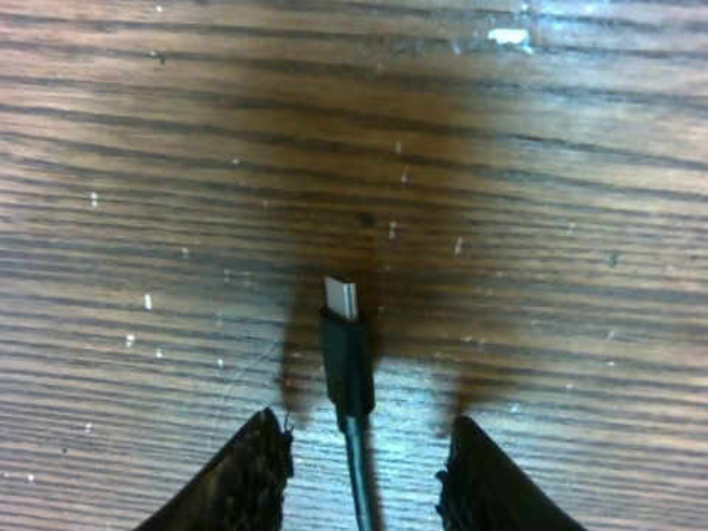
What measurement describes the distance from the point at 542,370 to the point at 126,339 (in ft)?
0.287

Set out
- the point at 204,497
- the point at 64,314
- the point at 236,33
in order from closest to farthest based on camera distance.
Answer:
the point at 204,497, the point at 236,33, the point at 64,314

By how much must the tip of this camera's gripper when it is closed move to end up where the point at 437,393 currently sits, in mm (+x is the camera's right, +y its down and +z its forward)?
(14, -8, 5)

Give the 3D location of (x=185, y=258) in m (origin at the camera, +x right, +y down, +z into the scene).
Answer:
(-0.033, -0.001, 0.096)

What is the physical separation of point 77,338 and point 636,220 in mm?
115

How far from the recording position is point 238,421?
10.7 cm

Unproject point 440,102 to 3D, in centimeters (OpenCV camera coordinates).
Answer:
(1.5, -2.8, 8.2)

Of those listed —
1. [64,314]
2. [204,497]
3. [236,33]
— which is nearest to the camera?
[204,497]

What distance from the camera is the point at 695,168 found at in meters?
0.081

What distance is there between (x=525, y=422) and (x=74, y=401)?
100 mm

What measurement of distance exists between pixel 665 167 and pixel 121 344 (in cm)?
11.2

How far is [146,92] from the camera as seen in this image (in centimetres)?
8.7

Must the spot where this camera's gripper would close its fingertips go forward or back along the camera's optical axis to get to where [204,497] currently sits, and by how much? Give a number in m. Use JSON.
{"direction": "back", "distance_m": 0.034}

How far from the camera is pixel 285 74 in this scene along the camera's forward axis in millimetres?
83

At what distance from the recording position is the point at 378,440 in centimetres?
10.5

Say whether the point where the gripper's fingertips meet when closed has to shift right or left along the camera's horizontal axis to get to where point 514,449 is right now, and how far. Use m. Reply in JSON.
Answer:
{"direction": "right", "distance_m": 0.031}

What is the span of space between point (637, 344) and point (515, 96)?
54mm

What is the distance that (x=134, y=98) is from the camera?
8.7cm

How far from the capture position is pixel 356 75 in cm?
8.2

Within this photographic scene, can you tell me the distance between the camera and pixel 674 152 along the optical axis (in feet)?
0.264

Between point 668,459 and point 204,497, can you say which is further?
point 668,459

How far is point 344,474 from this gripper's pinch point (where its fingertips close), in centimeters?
2.0

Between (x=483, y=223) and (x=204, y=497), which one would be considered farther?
(x=483, y=223)

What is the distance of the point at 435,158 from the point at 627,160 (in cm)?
3.4

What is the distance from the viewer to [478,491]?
7.0cm

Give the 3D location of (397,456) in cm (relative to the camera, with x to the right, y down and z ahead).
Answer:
(1.0, 4.2, 10.6)
